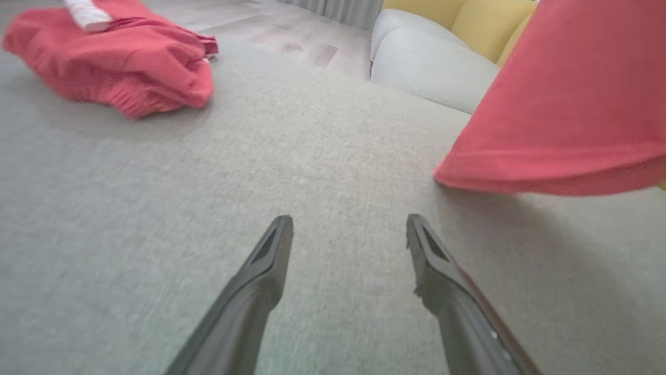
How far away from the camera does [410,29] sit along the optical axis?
1.386m

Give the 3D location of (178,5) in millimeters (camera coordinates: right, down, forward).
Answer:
(-1021, -1208, 1963)

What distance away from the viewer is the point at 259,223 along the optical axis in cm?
16.8

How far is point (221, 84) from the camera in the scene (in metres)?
0.281

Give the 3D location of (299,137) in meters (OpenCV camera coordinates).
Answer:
(-0.027, -0.041, 0.238)

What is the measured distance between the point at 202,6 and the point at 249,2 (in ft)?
2.453

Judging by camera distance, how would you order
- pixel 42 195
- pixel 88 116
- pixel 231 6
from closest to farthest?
pixel 42 195, pixel 88 116, pixel 231 6

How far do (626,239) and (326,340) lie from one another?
0.302m

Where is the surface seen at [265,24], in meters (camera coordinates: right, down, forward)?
(-0.507, -1.225, 2.219)

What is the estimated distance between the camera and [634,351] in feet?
0.526

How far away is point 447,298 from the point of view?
73mm

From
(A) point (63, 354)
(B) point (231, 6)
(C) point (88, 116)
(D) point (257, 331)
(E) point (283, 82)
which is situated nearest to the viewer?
(D) point (257, 331)

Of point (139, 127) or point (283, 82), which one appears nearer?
point (139, 127)

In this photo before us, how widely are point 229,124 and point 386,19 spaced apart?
2.102 m

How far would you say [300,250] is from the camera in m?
0.162

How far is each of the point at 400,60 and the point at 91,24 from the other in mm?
816

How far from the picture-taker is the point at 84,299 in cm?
12.2

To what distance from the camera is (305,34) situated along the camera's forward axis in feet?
7.651

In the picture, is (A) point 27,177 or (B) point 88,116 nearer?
(A) point 27,177

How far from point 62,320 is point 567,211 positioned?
35.8cm

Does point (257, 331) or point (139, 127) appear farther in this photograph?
point (139, 127)

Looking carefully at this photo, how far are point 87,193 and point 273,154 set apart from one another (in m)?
0.110

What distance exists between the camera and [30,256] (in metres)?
0.129
